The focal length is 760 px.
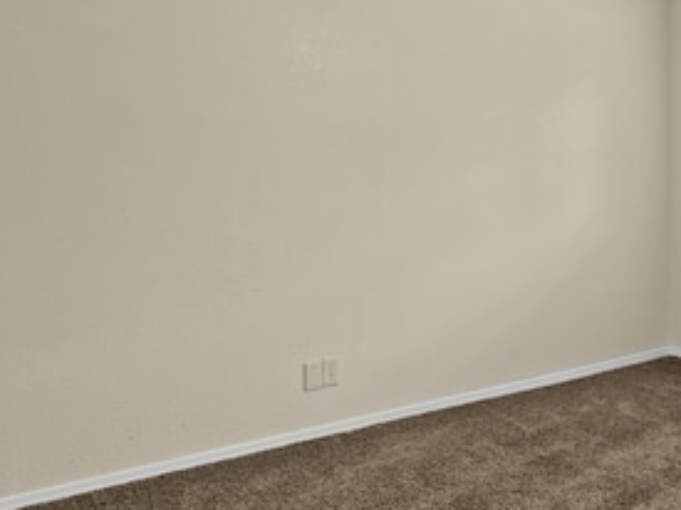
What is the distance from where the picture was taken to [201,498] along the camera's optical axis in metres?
3.04

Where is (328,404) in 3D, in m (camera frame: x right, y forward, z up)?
(-0.02, 3.61, -0.66)

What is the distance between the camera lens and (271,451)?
11.3 feet

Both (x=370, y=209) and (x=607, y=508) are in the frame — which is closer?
(x=607, y=508)

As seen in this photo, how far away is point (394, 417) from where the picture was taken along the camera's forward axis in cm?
375

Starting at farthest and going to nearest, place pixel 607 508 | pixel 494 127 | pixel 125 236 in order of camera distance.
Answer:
pixel 494 127 > pixel 125 236 > pixel 607 508

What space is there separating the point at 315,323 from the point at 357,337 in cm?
23

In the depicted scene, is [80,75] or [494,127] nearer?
[80,75]

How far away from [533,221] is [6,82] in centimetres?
248

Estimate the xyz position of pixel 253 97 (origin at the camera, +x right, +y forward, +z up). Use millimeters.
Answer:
(-346, 3301, 670)

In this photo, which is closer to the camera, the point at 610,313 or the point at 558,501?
the point at 558,501

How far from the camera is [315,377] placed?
11.7ft

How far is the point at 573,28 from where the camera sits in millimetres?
3993

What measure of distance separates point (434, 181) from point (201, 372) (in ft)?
4.42

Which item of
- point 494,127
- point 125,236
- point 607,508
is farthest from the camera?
point 494,127

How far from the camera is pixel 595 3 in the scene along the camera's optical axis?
404 cm

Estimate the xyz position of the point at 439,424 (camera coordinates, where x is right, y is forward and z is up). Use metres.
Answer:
(0.48, 3.64, -0.78)

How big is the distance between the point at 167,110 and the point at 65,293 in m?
0.77

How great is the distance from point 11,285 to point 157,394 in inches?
26.6

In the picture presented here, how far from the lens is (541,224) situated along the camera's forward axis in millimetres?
4041

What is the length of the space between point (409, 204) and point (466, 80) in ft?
2.30

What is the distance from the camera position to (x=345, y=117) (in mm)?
3490

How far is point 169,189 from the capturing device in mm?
3203
